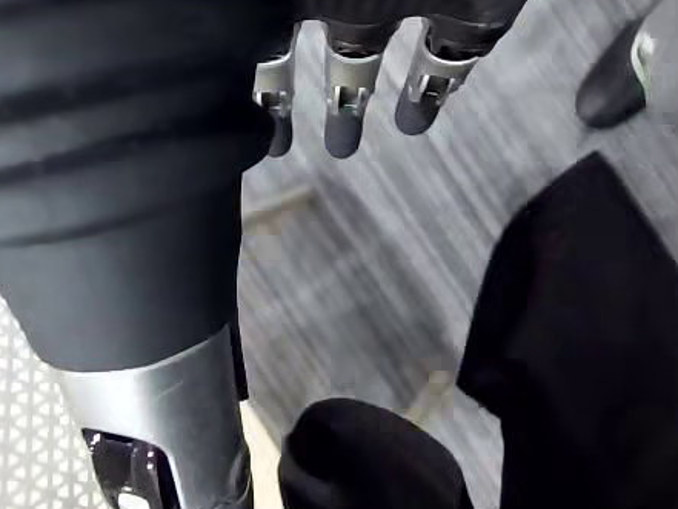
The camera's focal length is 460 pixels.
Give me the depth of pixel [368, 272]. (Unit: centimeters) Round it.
71 cm.
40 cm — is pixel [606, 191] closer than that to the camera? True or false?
False.
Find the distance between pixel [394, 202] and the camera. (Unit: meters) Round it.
0.66 m.
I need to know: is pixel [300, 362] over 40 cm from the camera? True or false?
True.
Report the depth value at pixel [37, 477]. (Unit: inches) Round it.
11 in.
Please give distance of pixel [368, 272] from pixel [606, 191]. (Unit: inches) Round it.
12 in.
